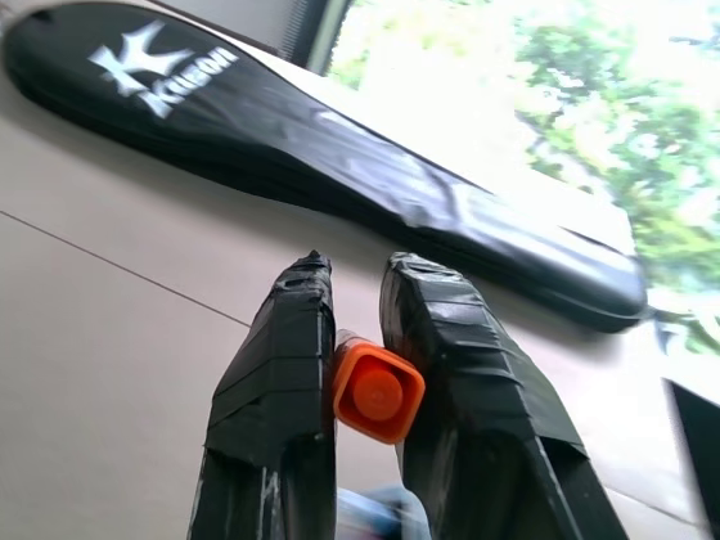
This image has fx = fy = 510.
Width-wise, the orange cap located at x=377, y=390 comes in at 1.2 cm.
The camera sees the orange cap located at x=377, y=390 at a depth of 6.5 cm.
